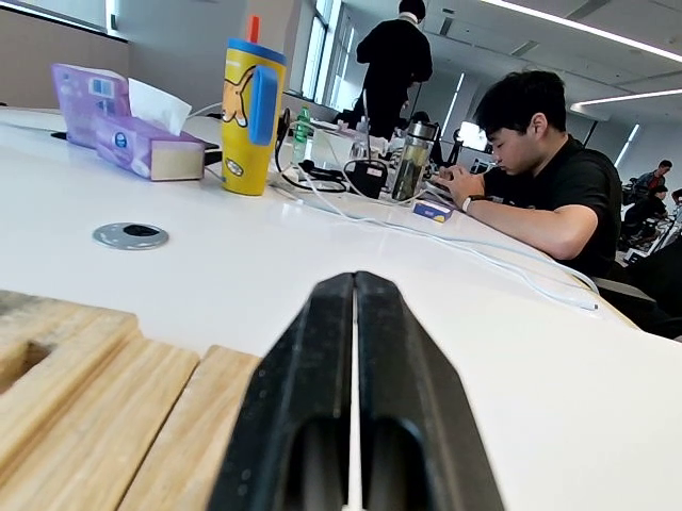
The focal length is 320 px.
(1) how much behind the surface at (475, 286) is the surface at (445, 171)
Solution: about 56.2 cm
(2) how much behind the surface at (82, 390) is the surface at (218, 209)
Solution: about 30.1 cm
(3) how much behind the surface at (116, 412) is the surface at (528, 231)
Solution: about 58.2 cm
